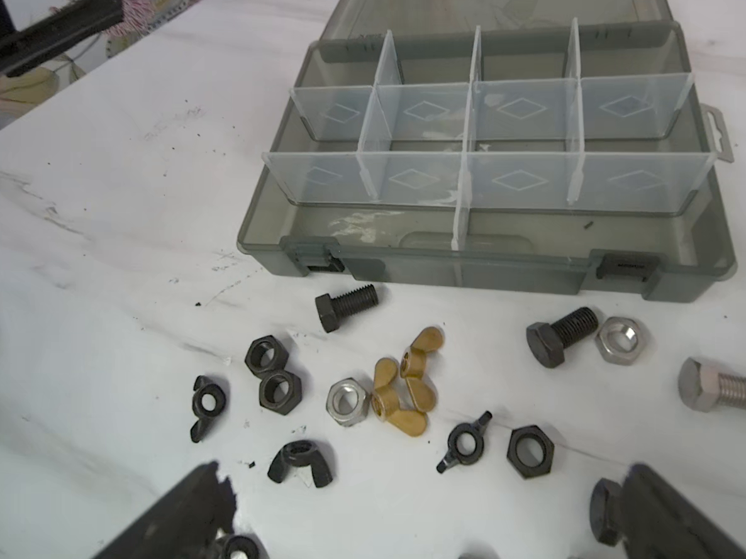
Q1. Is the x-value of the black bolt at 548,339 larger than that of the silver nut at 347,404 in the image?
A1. yes

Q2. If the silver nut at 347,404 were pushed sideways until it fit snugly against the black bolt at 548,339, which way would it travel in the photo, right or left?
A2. right

